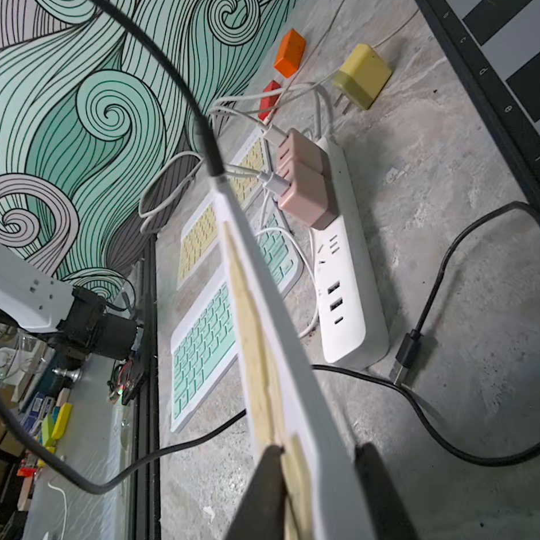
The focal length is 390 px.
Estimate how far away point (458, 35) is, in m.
0.263
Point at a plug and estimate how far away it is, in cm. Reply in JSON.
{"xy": [409, 347], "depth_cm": 24.0}
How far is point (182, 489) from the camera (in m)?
0.391
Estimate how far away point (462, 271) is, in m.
0.239
